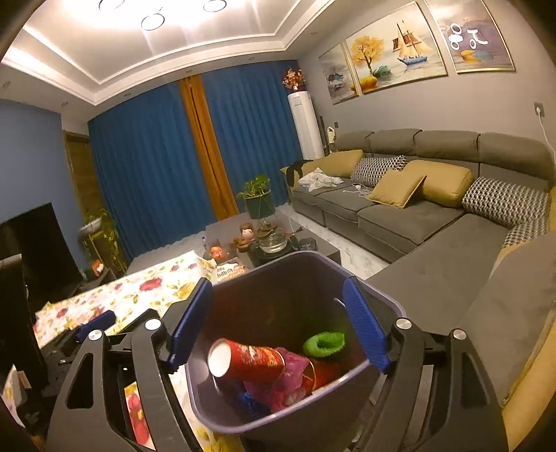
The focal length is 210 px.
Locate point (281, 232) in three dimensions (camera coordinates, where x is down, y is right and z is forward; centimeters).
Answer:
(2.4, 2.2, 102.1)

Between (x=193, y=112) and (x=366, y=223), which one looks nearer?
(x=366, y=223)

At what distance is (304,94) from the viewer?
276.7 cm

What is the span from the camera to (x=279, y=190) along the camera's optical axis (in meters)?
3.354

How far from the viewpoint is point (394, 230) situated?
1.154m

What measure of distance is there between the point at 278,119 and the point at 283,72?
2.919 feet

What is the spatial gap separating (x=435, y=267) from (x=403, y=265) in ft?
0.475

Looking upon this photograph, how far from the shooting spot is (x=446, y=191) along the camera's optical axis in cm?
108.5

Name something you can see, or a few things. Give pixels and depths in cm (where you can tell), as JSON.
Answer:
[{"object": "trash bin", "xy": [291, 351]}, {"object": "red paper cup", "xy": [250, 360], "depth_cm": 22.1}, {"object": "grey sofa", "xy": [434, 223], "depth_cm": 101.3}]

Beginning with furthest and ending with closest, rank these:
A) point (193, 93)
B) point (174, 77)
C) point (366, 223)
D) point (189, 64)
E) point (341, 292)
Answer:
1. point (193, 93)
2. point (174, 77)
3. point (189, 64)
4. point (366, 223)
5. point (341, 292)

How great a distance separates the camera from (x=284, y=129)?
123.16 inches

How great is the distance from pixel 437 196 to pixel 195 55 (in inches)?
126.21

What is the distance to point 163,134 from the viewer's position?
8.578 feet

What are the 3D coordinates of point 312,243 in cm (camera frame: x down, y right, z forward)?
(8.3, 18.8, 112.7)

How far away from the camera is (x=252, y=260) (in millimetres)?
1167

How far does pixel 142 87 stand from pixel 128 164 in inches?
46.35

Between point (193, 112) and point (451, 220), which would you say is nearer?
point (451, 220)

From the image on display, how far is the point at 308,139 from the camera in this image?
118.94 inches
